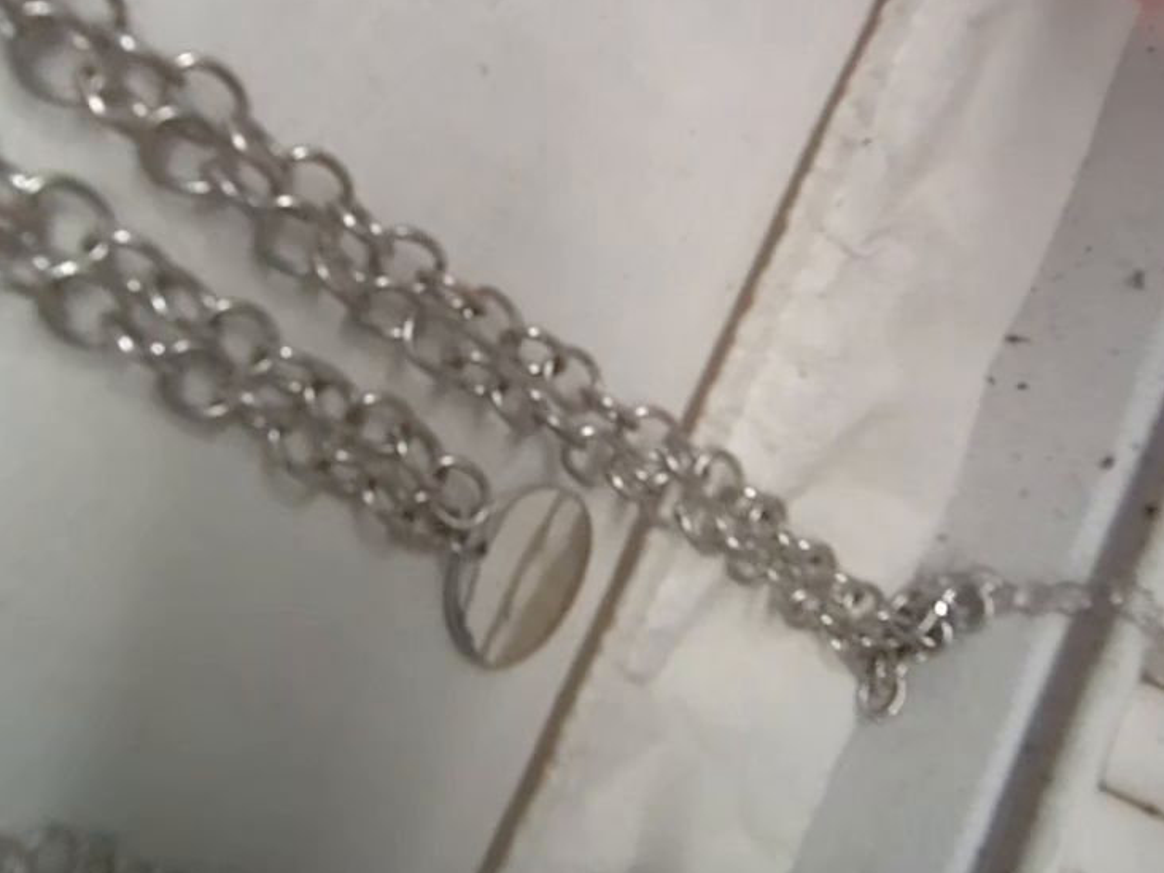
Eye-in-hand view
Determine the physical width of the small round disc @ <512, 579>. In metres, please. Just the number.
0.018
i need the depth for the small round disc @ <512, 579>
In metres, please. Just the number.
0.107
